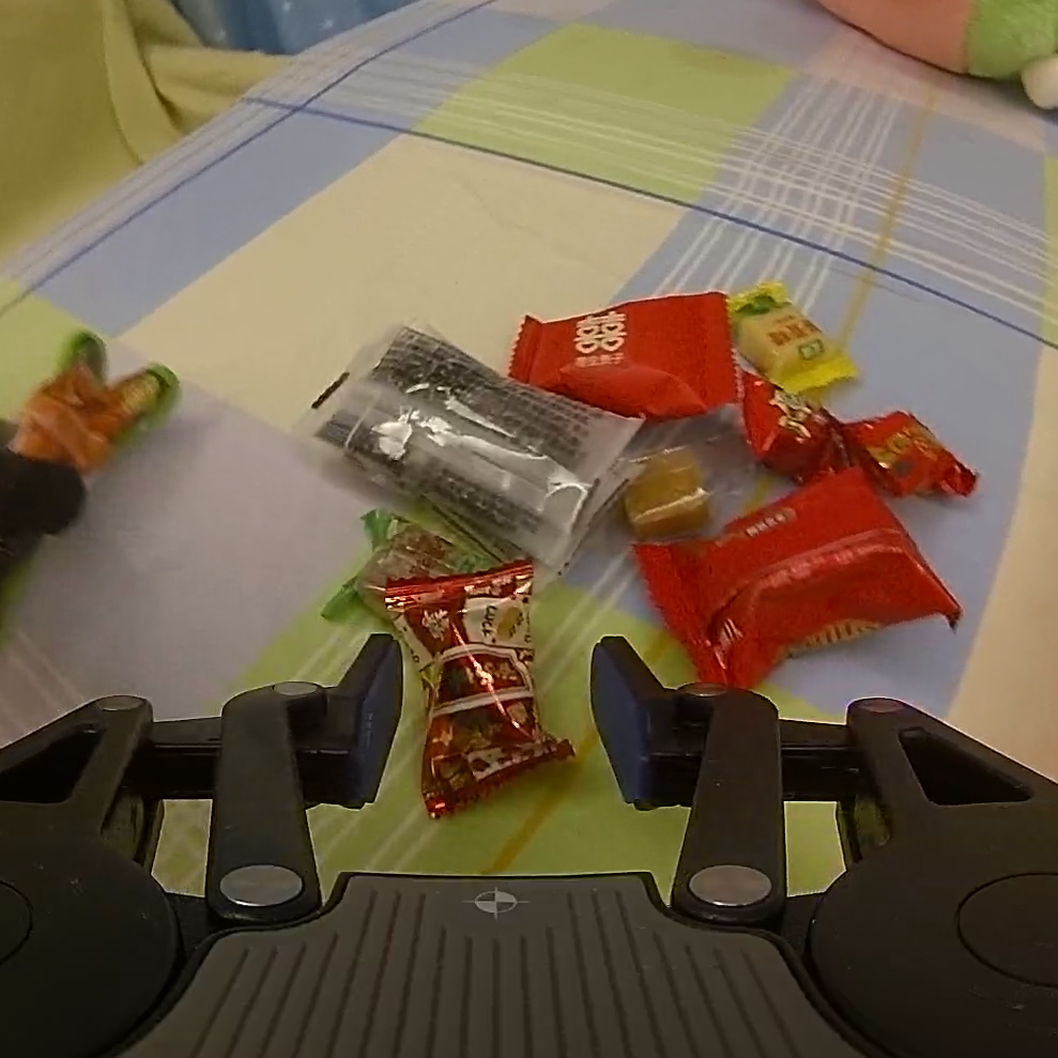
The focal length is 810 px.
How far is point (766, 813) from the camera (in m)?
0.068
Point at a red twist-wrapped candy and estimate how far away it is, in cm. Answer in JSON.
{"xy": [463, 628], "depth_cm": 16.7}
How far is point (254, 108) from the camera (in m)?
0.406
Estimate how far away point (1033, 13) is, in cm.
32.1
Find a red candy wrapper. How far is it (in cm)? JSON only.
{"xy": [819, 565], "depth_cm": 15.6}
